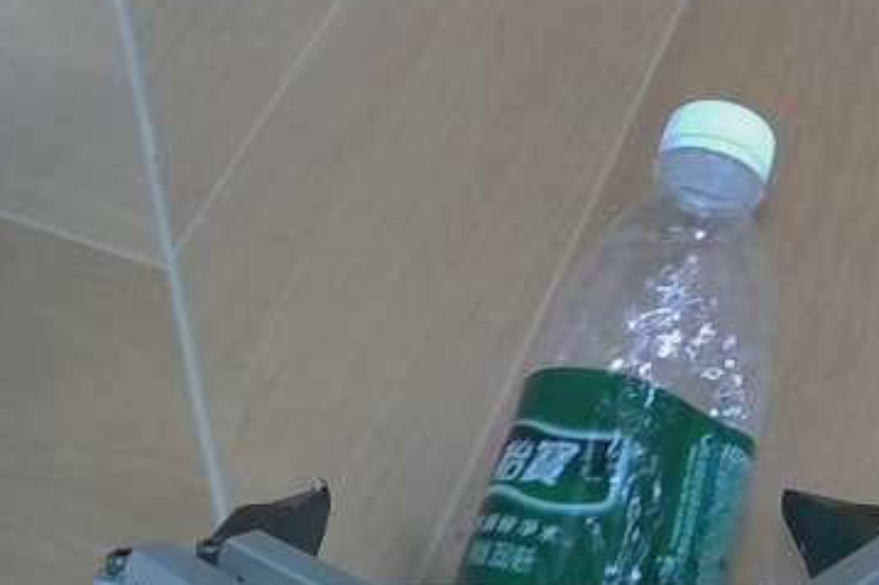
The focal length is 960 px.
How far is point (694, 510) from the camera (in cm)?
21.8
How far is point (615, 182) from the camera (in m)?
0.321
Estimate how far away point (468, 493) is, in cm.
27.8
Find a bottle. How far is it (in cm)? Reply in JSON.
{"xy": [625, 466], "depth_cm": 21.6}
